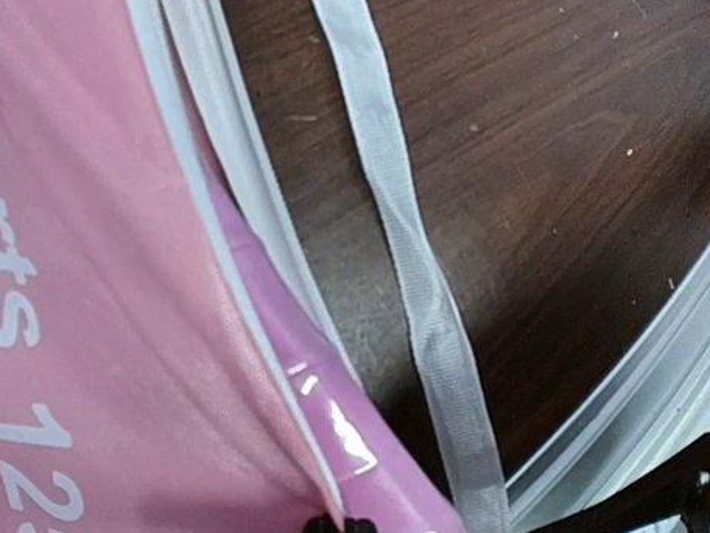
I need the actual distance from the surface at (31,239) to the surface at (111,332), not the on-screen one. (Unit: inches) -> 1.2 inches
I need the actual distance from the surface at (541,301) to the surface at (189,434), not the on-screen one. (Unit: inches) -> 5.3 inches
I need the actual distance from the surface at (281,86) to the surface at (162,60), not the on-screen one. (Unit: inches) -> 1.4 inches
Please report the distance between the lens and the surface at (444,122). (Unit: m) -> 0.168 meters
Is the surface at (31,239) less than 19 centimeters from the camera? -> Yes
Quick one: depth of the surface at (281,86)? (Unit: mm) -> 146 millimeters
